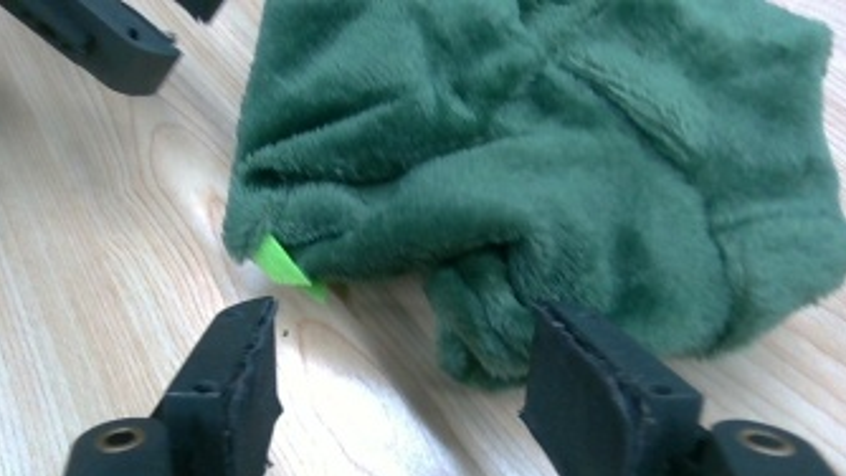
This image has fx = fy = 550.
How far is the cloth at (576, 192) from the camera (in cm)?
12.6
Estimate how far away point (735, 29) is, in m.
0.129
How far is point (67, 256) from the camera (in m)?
0.175
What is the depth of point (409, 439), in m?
0.144
